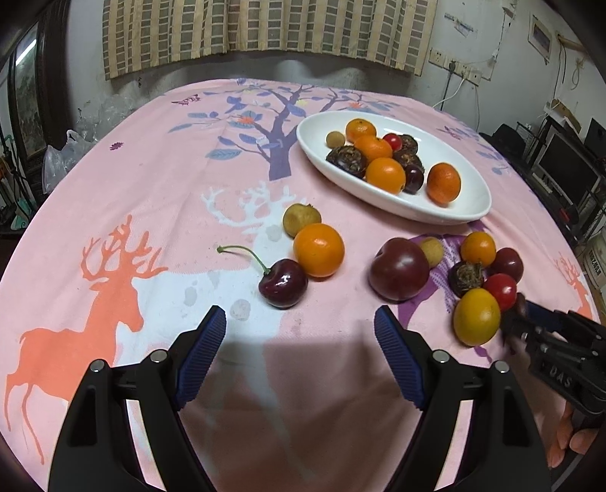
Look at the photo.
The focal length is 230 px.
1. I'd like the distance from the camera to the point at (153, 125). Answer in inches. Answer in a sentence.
It's about 12.1 inches away.
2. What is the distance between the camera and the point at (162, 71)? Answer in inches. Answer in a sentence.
I'd say 27.5 inches.
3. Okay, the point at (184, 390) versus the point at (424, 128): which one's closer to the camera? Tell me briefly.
The point at (184, 390), it seems.
